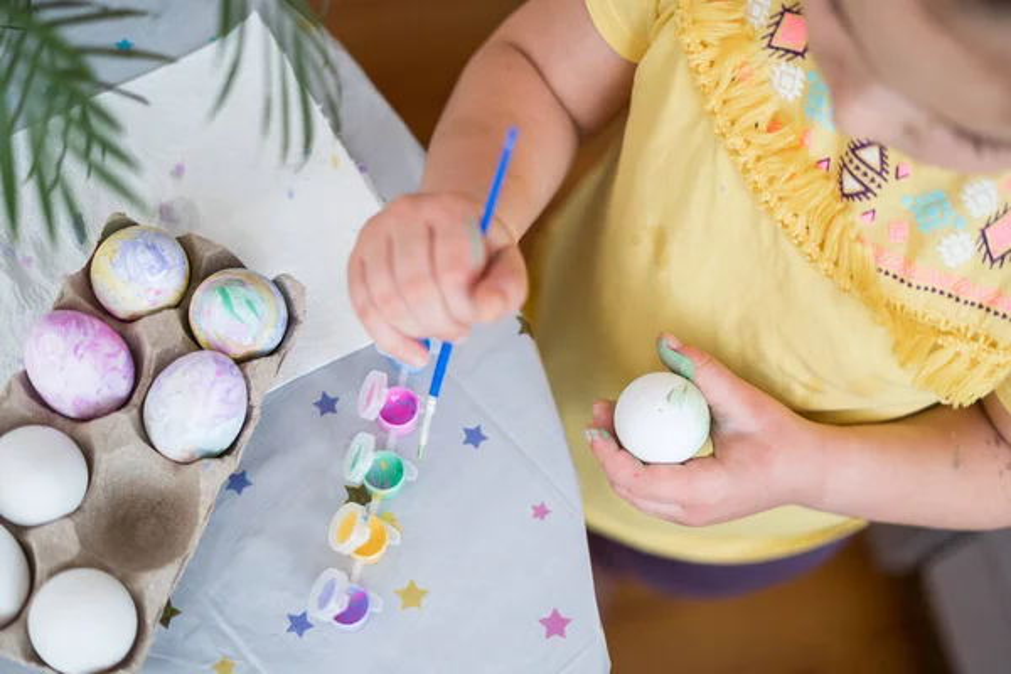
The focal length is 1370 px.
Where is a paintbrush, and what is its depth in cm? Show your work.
Pixel: (449, 346)
Edge pixels: (418, 457), (513, 127)
Size in the image = sqrt((513 - 418)**2 + (457 - 127)**2) = 343 px
Actual size ~ 15.2 cm
Distance from the camera = focal length * actual size / size in the image = 1370 * 15.2 / 343 = 60.7 cm
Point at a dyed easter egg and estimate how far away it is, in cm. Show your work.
Pixel: (196, 406)
Edge pixels: (165, 457), (228, 358)
Size in the image = sqrt((228 - 165)**2 + (457 - 358)**2) = 117 px
Actual size ~ 5.2 cm
Distance from the camera = focal length * actual size / size in the image = 1370 * 5.2 / 117 = 60.9 cm
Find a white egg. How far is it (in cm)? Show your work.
Pixel: (663, 418)
Edge pixels: (615, 406), (708, 432)
Size in the image = sqrt((708 - 615)**2 + (432 - 406)**2) = 97 px
Actual size ~ 4.4 cm
Distance from the camera = focal length * actual size / size in the image = 1370 * 4.4 / 97 = 62.1 cm
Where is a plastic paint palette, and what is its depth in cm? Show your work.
Pixel: (356, 516)
Edge pixels: (339, 627), (403, 368)
Size in the image = sqrt((403 - 339)**2 + (627 - 368)**2) = 267 px
Actual size ~ 12.4 cm
Distance from the camera = focal length * actual size / size in the image = 1370 * 12.4 / 267 = 63.6 cm
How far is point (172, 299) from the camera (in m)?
0.632
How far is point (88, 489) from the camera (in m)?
0.603
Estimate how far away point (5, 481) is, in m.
0.580
